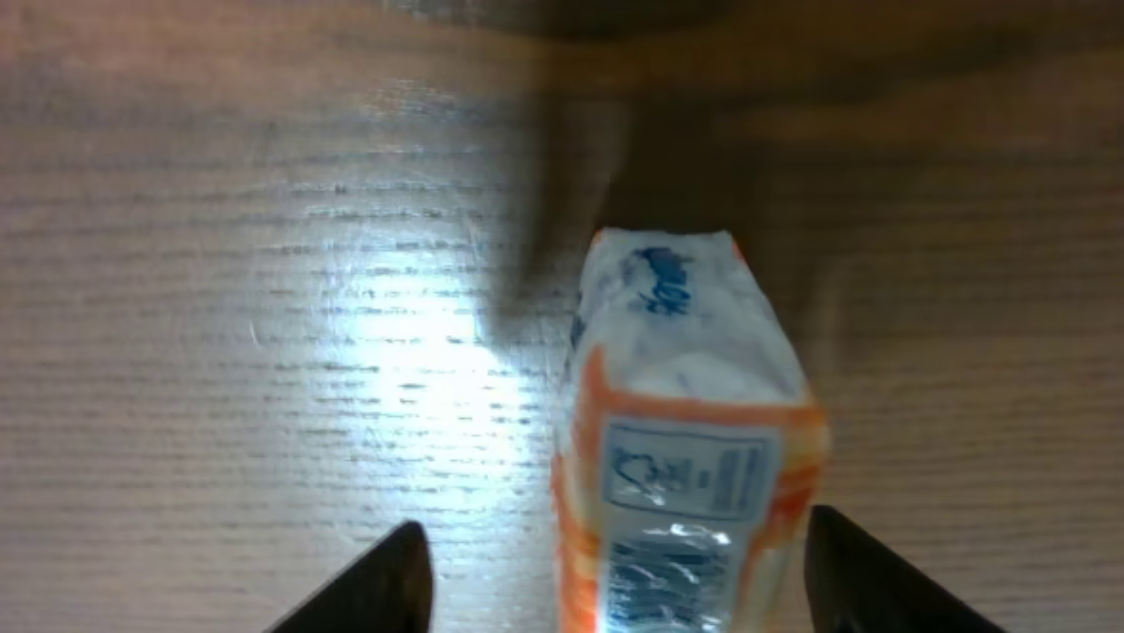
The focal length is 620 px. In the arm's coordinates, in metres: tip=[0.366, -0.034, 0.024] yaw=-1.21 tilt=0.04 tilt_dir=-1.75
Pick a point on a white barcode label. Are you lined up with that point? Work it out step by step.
White barcode label: pixel (688, 473)
Where the gripper would land: (602, 567)
Gap right in the picture ≈ 0.010 m
Gap up in the picture ≈ 0.028 m
Picture right, in the arm's axes = (cos(yaw), sin(yaw)) = (cos(-1.21), sin(-1.21)) = (0.353, -0.936)
Picture up, in the arm's axes = (-sin(yaw), cos(yaw)) = (0.936, 0.353)
Move = gap right · picture right + gap up · picture up = 0.010 · (0.353, -0.936) + 0.028 · (0.936, 0.353) = (0.030, 0.001) m
New position = tip + move = (0.366, -0.034) + (0.030, 0.001) = (0.396, -0.033) m
Distance to move = √(0.030² + 0.001²) = 0.030 m
Lined up (within 0.02 m)? 0.030 ≥ 0.02, so no
